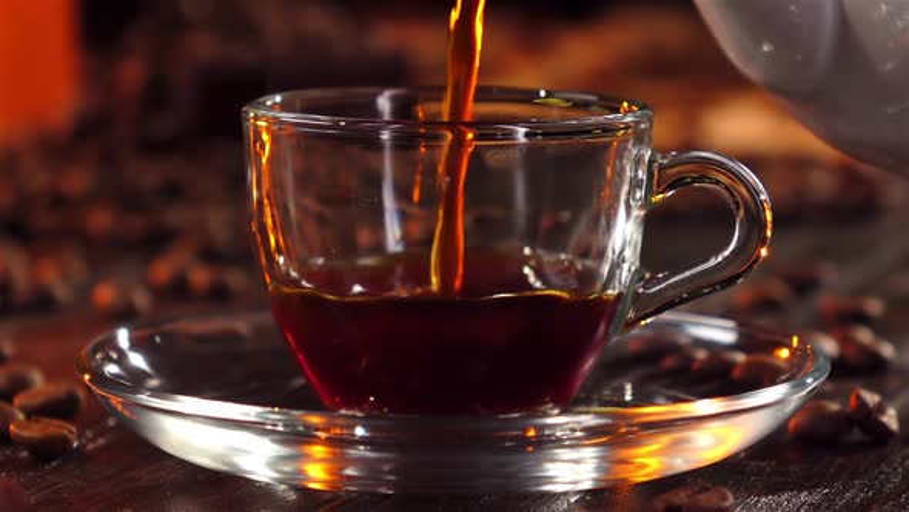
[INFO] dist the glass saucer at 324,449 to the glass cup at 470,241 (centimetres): 6.3
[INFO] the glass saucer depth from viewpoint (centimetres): 33.0
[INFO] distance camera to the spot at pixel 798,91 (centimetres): 38.0
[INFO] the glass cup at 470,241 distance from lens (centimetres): 37.9
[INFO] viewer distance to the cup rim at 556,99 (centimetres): 38.7
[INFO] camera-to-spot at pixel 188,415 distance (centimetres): 33.5
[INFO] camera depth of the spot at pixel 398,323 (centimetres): 35.3
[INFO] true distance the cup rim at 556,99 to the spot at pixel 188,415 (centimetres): 9.7
